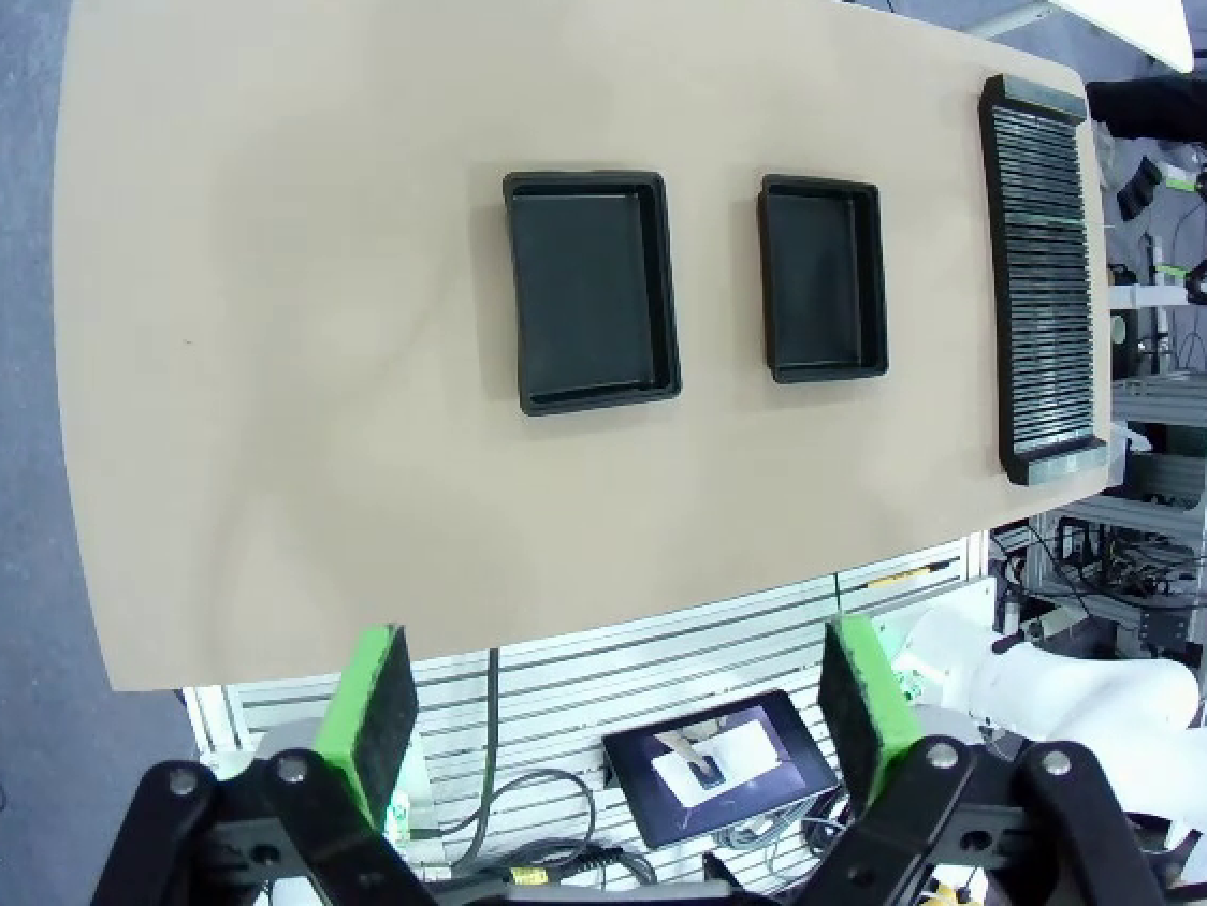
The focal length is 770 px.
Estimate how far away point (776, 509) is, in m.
0.723
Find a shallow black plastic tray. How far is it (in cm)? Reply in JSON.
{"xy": [589, 230], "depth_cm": 63.3}
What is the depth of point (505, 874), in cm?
75.5
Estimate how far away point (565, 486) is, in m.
0.642
